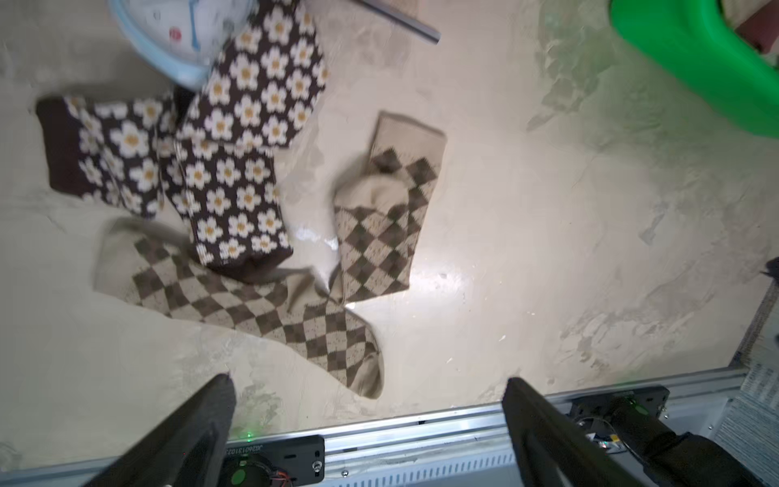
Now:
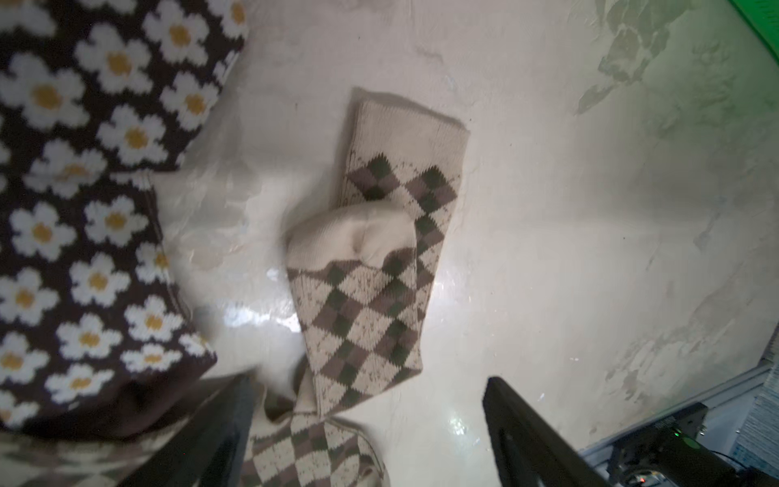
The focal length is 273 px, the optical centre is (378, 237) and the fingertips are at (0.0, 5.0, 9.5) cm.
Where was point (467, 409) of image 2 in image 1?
[442, 329]
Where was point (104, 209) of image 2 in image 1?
[252, 164]
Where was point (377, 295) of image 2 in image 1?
[383, 232]
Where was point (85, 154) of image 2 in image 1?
[256, 137]
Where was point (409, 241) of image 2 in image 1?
[404, 199]
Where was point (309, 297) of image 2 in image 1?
[345, 224]
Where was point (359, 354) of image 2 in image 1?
[370, 267]
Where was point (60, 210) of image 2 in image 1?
[235, 162]
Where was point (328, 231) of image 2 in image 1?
[358, 186]
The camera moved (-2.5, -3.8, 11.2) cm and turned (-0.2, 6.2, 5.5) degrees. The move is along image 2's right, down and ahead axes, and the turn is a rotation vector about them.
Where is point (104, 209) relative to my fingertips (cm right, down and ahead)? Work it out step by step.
In image 1: (252, 164)
Lens distortion: small
Without the rotation = (252, 164) rotated by (0.2, -6.2, -5.5) degrees = (207, 173)
Disparity in x = 207 - 104 = 103 px
Pixels from centre = 207 - 378 = -171 px
Depth = (focal length × move right - pixels from centre × move ahead) / disparity = (273 × (-2.5) - (-171) × 11.2) / 103 = (-682.5 - (-1915.2)) / 103 = 1232.7 / 103 = 12.0 cm
Right of the camera = (x - centre x) × depth / focal length = (104 - 378) × 12.0 / 273 = -12.0 cm
Down from the camera = (y - centre y) × depth / focal length = (209 - 237) × 12.0 / 273 = -1.2 cm
From the fingertips = (right, down, depth) - fingertips = (-12.0, -1.2, 12.0) - (0.0, 5.0, 9.5) = (-12.0, -6.2, 2.5) cm
Between the fingers? no
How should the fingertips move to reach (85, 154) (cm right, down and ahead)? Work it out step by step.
In image 1: (256, 137)
Lens distortion: small
Without the rotation = (256, 137) rotated by (0.2, -6.2, -5.5) degrees = (209, 144)
Disparity in x = 209 - 85 = 124 px
Pixels from centre = 209 - 378 = -169 px
Depth = (focal length × move right - pixels from centre × move ahead) / disparity = (273 × (-2.5) - (-169) × 11.2) / 124 = (-682.5 - (-1892.8)) / 124 = 1210.3 / 124 = 9.8 cm
Right of the camera ≈ -10.5 cm
Down from the camera ≈ -2.8 cm
From the fingertips = (right, down, depth) - fingertips = (-10.5, -2.8, 9.8) - (0.0, 5.0, 9.5) = (-10.5, -7.8, 0.3) cm
Between the fingers? no
